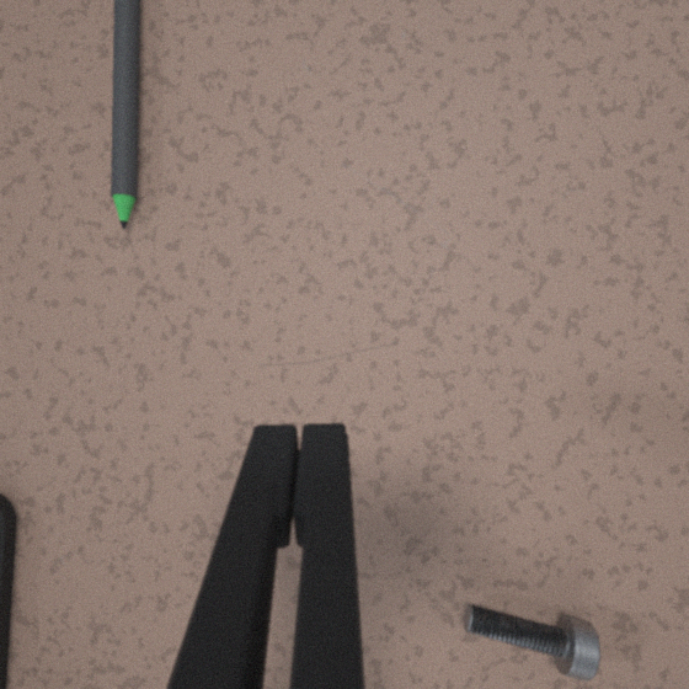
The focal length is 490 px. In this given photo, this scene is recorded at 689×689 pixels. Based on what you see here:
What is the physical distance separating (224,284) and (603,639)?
15.8cm

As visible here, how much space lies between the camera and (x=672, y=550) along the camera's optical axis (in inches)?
5.74

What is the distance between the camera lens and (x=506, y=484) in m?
0.150

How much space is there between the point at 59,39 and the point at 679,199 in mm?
205

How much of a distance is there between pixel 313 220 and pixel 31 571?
0.483 ft

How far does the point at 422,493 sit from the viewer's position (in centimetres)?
15.2

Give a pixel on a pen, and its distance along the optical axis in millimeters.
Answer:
[126, 107], 154 millimeters

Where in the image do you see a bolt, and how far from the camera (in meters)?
(559, 640), 0.139 meters

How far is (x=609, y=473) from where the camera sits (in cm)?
14.8

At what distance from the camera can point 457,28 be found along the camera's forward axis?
15.4 centimetres

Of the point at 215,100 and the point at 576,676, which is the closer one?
the point at 576,676

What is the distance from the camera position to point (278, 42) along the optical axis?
0.158m

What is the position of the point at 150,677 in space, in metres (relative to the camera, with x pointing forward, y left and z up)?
(0.158, 0.062, -0.107)

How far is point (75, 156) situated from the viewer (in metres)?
0.163

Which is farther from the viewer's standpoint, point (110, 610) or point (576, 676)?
point (110, 610)

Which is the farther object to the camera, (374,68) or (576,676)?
(374,68)

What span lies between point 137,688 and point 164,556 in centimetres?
4.3

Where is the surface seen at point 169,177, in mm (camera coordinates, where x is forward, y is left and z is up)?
(160, 57, 54)

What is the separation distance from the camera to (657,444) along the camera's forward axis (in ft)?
0.481
